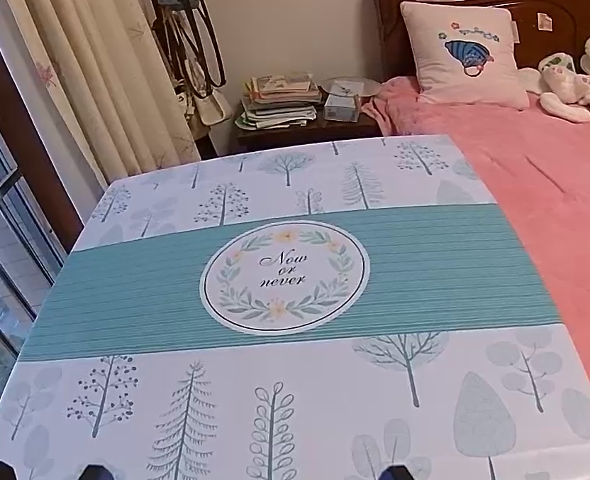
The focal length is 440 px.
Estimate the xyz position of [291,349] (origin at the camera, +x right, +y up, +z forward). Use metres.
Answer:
(-0.003, -0.107, 0.418)

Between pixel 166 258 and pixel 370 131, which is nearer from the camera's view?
pixel 166 258

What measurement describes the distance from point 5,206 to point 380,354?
35.32 inches

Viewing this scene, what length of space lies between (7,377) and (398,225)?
843mm

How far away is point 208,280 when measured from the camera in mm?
524

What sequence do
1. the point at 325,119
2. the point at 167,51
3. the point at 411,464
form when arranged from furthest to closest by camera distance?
1. the point at 325,119
2. the point at 167,51
3. the point at 411,464

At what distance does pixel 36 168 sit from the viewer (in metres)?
0.903

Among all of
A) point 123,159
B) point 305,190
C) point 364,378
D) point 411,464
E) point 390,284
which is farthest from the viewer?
point 123,159

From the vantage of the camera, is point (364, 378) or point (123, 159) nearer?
point (364, 378)

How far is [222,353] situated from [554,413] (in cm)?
33.3

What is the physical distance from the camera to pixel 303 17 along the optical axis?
1462 millimetres

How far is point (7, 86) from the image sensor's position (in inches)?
30.41

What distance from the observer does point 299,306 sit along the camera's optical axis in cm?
46.6

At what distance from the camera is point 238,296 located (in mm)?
492

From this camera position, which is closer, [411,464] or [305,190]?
[411,464]

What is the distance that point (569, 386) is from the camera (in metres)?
0.337

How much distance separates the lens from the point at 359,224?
57.2 cm

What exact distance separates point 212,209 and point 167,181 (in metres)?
0.169

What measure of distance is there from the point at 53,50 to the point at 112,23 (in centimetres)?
18.7

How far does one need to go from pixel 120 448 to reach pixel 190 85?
1136 mm

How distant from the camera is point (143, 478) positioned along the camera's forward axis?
1.051 ft

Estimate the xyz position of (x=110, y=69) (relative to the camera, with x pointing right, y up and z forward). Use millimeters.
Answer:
(-402, 420, 897)

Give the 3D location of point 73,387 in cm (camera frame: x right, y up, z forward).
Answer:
(-24.7, -15.5, 41.7)
